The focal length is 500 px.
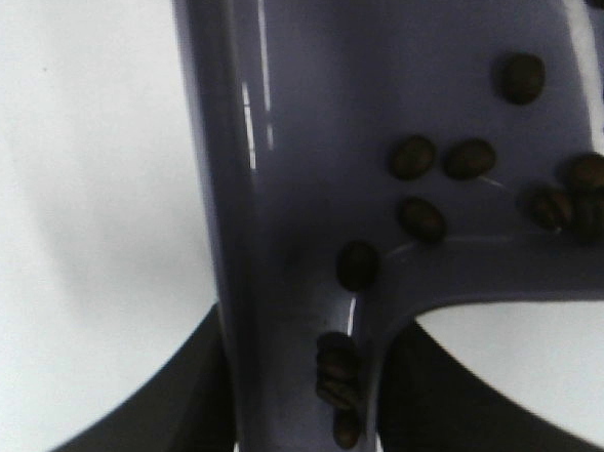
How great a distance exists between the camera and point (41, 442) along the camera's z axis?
0.559ft

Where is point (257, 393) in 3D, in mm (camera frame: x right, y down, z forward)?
(-11, 43, 132)

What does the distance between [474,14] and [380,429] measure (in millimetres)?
87

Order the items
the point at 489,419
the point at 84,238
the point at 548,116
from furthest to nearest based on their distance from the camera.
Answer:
the point at 84,238, the point at 548,116, the point at 489,419

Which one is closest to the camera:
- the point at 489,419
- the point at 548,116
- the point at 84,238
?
the point at 489,419

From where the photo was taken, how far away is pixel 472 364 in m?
0.136

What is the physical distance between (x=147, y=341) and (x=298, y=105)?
8.3cm

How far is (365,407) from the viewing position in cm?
12.3

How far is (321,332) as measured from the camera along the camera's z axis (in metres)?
0.127

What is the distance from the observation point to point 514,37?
0.319 ft

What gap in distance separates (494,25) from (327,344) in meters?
0.081

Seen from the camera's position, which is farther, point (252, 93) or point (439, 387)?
point (252, 93)

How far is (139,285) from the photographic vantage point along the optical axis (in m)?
0.140

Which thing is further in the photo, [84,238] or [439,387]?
[84,238]

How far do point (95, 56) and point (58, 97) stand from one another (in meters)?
0.015

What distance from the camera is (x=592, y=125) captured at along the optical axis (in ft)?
0.341

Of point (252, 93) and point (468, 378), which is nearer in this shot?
point (468, 378)

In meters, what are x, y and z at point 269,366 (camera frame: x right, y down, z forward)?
(-0.008, 0.036, 0.131)

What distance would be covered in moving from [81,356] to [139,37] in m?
0.095

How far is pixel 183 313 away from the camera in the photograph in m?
0.141

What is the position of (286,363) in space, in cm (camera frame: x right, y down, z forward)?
(-0.4, 3.5, 13.1)

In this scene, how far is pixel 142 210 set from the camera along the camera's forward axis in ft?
0.426
